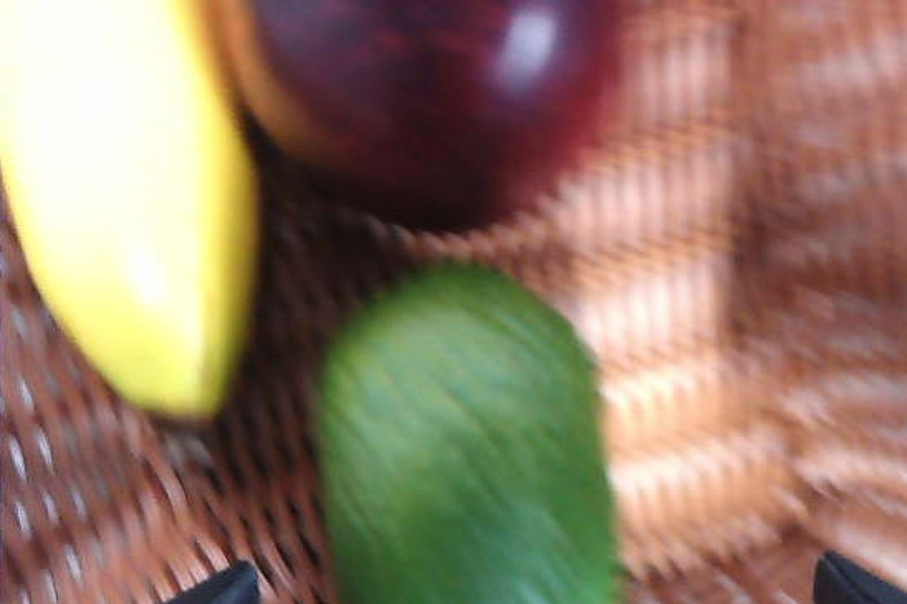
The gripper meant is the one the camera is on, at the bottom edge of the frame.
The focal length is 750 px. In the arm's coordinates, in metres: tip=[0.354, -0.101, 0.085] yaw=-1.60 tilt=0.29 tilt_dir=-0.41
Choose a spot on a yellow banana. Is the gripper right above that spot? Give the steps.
Yellow banana: at (133, 217)
Spot straight below the gripper: (546, 578)
Gap right in the image ≈ -0.065 m
Gap up in the image ≈ 0.058 m
Image right, in the arm's axes = (cos(yaw), sin(yaw)) = (cos(-1.60), sin(-1.60)) = (-0.029, -1.000)
Image up, in the arm's axes = (-sin(yaw), cos(yaw)) = (1.000, -0.029)
Move = gap right · image right + gap up · image up = -0.065 · (-0.029, -1.000) + 0.058 · (1.000, -0.029) = (0.060, 0.063) m
Goal = tip + move = (0.354, -0.101) + (0.060, 0.063) = (0.414, -0.038) m
Length of the move = √(0.060² + 0.063²) = 0.087 m
Lined up (within 0.02 m)? 0.087 ≥ 0.02, so no
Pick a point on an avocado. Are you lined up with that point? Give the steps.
Avocado: at (465, 498)
Spot straight below the gripper: (546, 578)
Gap right in the image ≈ -0.013 m
Gap up in the image ≈ 0.014 m
Image right, in the arm's axes = (cos(yaw), sin(yaw)) = (cos(-1.60), sin(-1.60)) = (-0.029, -1.000)
Image up, in the arm's axes = (-sin(yaw), cos(yaw)) = (1.000, -0.029)
Move = gap right · image right + gap up · image up = -0.013 · (-0.029, -1.000) + 0.014 · (1.000, -0.029) = (0.014, 0.013) m
Goal = tip + move = (0.354, -0.101) + (0.014, 0.013) = (0.368, -0.088) m
Length of the move = √(0.014² + 0.013²) = 0.019 m
Lined up (within 0.02 m)? 0.019 < 0.02, so yes
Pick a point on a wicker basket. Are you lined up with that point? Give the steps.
Wicker basket: at (743, 331)
Spot straight below the gripper: (546, 578)
Gap right in the image ≈ 0.056 m
Gap up in the image ≈ 0.040 m
Image right, in the arm's axes = (cos(yaw), sin(yaw)) = (cos(-1.60), sin(-1.60)) = (-0.029, -1.000)
Image up, in the arm's axes = (-sin(yaw), cos(yaw)) = (1.000, -0.029)
Move = gap right · image right + gap up · image up = 0.056 · (-0.029, -1.000) + 0.040 · (1.000, -0.029) = (0.038, -0.057) m
Goal = tip + move = (0.354, -0.101) + (0.038, -0.057) = (0.392, -0.158) m
Length of the move = √(0.038² + (-0.057)²) = 0.069 m
Lined up (within 0.02 m)? 0.069 ≥ 0.02, so no
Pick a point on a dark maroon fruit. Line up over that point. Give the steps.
Dark maroon fruit: at (431, 85)
Spot straight below the gripper: (546, 578)
Gap right in the image ≈ -0.017 m
Gap up in the image ≈ 0.075 m
Image right, in the arm's axes = (cos(yaw), sin(yaw)) = (cos(-1.60), sin(-1.60)) = (-0.029, -1.000)
Image up, in the arm's axes = (-sin(yaw), cos(yaw)) = (1.000, -0.029)
Move = gap right · image right + gap up · image up = -0.017 · (-0.029, -1.000) + 0.075 · (1.000, -0.029) = (0.075, 0.015) m
Goal = tip + move = (0.354, -0.101) + (0.075, 0.015) = (0.429, -0.086) m
Length of the move = √(0.075² + 0.015²) = 0.076 m
Lined up to begin with (within 0.02 m)? 0.076 ≥ 0.02, so no
